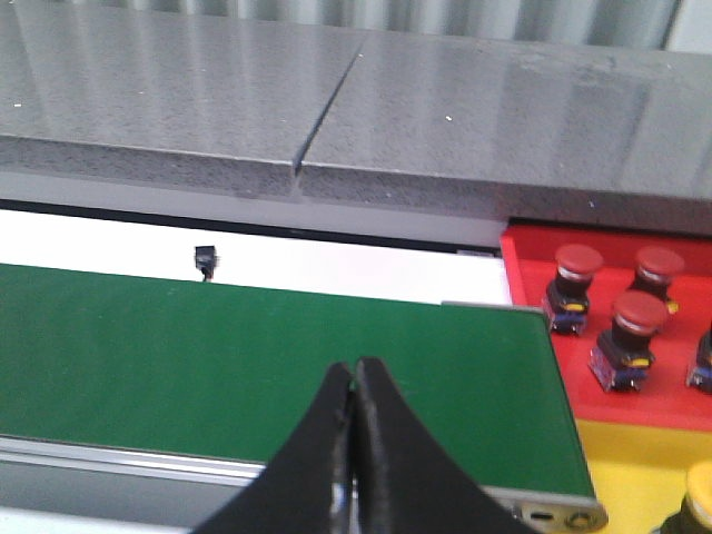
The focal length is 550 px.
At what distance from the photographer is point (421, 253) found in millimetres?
589

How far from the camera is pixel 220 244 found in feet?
1.935

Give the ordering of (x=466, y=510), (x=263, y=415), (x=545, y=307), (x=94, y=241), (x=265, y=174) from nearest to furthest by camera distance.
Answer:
(x=466, y=510) → (x=263, y=415) → (x=545, y=307) → (x=265, y=174) → (x=94, y=241)

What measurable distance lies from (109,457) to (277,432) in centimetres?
9.1

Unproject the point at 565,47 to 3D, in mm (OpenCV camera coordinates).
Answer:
(378, -367, 980)

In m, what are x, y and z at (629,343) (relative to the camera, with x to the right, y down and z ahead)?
(0.204, 0.066, 0.408)

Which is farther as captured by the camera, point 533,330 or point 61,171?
point 61,171

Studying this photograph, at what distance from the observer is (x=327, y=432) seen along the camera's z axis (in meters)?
0.084

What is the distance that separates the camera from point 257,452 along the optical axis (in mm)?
300

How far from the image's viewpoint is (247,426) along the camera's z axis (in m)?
0.314

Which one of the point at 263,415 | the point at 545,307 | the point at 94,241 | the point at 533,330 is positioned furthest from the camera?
the point at 94,241

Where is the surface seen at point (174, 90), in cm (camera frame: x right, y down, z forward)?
(-22.7, -20.8, 70.2)

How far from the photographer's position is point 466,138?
0.608 meters

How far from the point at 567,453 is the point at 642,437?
99 millimetres

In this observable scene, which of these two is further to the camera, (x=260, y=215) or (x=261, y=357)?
(x=260, y=215)

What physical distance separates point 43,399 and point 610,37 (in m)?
1.099

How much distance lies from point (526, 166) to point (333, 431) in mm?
515

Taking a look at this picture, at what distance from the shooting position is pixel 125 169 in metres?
0.573

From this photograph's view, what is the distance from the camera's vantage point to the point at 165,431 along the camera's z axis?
31.0 centimetres

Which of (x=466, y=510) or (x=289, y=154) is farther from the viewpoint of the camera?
(x=289, y=154)

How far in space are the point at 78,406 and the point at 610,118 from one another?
64.9 centimetres

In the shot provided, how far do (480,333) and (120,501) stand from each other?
250mm

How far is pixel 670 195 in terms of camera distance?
0.513m
